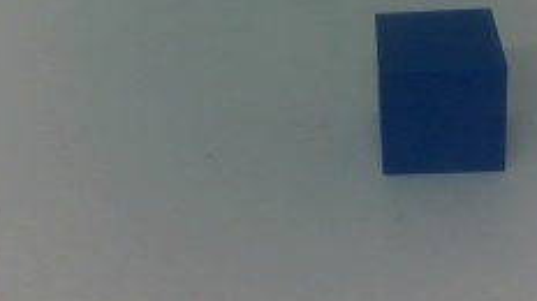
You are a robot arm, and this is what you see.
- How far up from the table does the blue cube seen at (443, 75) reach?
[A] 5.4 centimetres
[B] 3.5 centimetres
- A
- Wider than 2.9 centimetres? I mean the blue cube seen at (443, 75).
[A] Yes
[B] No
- A
